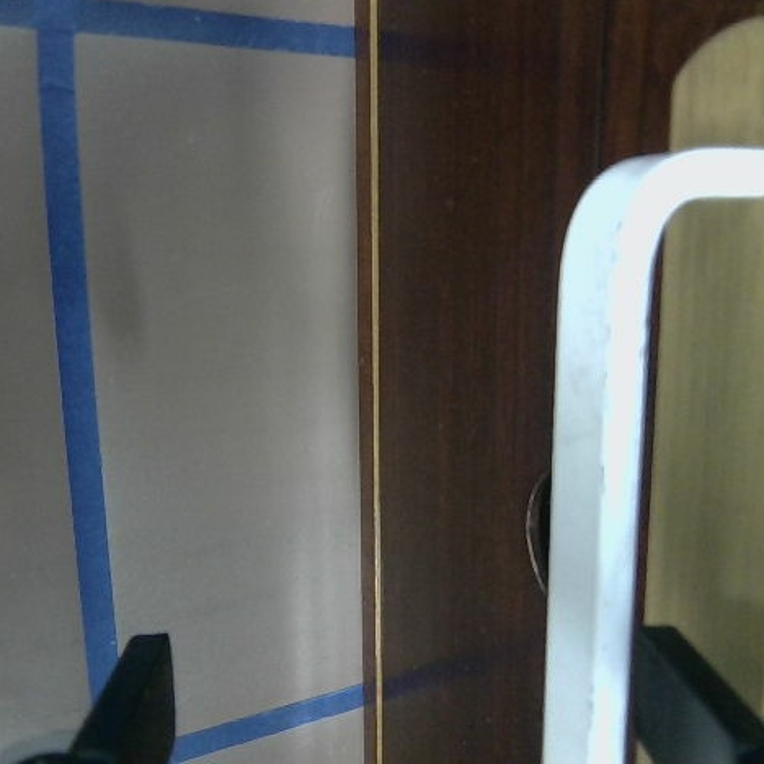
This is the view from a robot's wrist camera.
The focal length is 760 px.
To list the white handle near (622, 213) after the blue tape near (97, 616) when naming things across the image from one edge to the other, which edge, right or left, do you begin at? left
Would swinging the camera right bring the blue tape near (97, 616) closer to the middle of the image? no
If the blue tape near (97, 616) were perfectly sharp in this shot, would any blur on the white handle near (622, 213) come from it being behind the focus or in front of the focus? in front of the focus
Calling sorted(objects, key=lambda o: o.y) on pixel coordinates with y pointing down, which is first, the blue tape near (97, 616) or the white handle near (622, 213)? the white handle
